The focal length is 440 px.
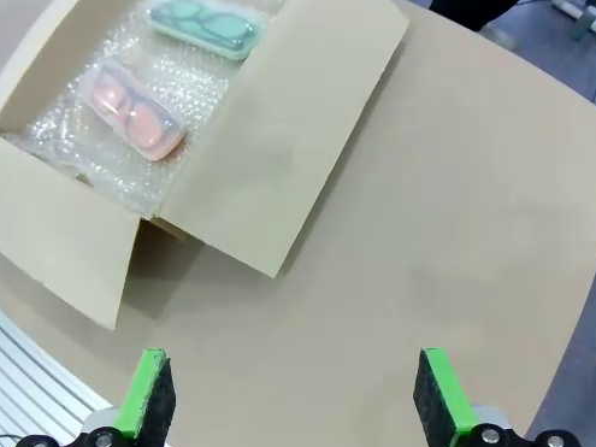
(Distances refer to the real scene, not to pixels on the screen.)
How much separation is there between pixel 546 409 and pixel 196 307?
1.25 metres

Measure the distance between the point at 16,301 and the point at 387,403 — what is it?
1.474 feet

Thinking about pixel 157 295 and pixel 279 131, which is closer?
pixel 279 131

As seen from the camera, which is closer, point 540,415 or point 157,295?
point 157,295

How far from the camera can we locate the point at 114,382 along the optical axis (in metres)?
0.43

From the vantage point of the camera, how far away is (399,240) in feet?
1.44

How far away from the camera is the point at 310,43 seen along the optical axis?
0.41 m

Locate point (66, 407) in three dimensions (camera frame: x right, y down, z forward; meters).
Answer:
(-0.355, 0.271, 0.555)

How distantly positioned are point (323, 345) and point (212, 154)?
21.2cm

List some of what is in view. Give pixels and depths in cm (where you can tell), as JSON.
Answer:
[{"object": "mint-green glasses case", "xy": [202, 23]}, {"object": "pale pink case", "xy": [134, 112], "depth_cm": 47.4}]

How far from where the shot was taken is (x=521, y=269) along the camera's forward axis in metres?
0.42

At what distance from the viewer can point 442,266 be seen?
0.43 metres

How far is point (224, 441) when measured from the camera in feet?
1.33

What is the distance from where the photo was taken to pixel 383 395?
16.00 inches

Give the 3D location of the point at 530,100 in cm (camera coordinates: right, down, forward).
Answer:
(28.2, -15.5, 46.8)

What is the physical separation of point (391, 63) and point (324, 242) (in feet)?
0.76

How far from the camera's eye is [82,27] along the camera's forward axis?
1.505ft

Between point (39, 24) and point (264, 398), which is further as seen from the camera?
point (39, 24)
